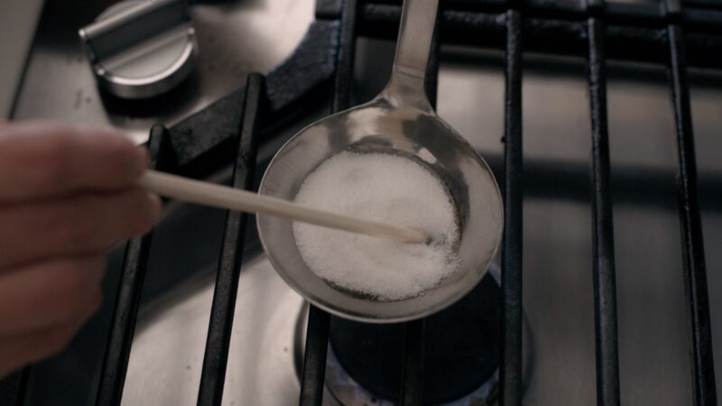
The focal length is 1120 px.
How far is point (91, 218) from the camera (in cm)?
36.7
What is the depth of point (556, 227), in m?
0.540
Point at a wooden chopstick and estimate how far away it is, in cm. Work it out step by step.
Location: (269, 207)
Edges: (139, 180), (426, 240)
Size in the image = √((426 − 139)² + (240 − 180)²) = 293 px
Physical size ≈ 10.5 cm
Distance = focal length × physical size ÷ size in the image = 1120 × 10.5 ÷ 293 = 40.1 cm
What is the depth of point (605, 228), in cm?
49.4
